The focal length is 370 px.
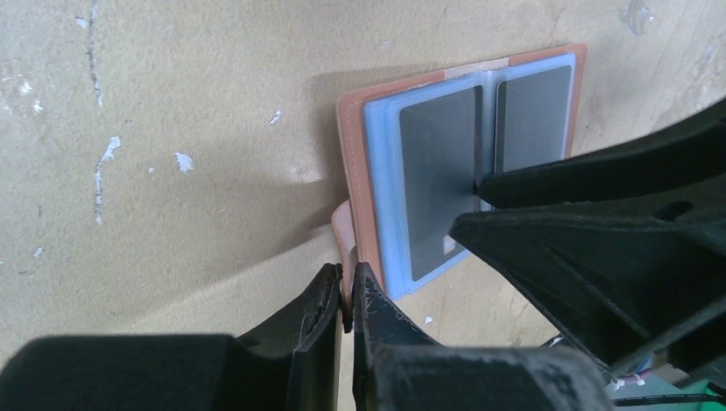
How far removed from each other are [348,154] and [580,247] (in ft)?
0.30

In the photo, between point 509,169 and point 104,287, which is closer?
point 104,287

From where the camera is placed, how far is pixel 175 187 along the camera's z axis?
132 millimetres

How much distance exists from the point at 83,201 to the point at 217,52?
6.7cm

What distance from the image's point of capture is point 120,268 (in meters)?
0.13

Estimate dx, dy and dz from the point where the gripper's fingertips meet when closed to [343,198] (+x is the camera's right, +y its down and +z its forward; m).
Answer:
(-0.004, -0.030, 0.020)

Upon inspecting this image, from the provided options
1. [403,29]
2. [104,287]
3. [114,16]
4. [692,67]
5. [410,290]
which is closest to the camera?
[114,16]

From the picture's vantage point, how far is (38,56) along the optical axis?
10.4 centimetres

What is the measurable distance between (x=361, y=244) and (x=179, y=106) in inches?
3.47

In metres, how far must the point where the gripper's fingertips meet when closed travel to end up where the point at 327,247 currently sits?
0.03

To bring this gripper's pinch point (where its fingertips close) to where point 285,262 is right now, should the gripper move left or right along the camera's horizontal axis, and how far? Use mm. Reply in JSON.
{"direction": "left", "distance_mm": 29}

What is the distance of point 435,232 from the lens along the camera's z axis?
18.4cm

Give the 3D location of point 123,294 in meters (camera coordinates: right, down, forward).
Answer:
(-0.091, 0.032, 0.136)

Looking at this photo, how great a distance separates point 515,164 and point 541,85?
0.04 m

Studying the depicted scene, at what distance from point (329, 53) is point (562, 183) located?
11.5 cm

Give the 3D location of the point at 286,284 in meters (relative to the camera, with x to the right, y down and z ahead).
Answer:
(-0.038, 0.035, 0.169)

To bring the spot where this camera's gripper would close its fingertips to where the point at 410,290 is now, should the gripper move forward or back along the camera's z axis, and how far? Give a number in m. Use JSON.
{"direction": "forward", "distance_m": 0.036}

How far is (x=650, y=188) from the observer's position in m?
0.14

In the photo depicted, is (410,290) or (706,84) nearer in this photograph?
(410,290)

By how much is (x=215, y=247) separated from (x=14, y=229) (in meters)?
0.06

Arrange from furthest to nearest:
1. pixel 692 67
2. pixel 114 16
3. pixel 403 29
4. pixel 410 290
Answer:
1. pixel 692 67
2. pixel 410 290
3. pixel 403 29
4. pixel 114 16

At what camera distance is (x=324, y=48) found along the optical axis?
0.14 m

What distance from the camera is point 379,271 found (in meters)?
0.17

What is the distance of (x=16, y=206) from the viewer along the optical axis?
0.11 m

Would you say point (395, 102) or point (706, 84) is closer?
point (395, 102)

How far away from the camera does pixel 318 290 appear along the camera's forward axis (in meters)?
0.11

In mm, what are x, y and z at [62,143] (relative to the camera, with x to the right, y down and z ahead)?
(-95, -20, 112)
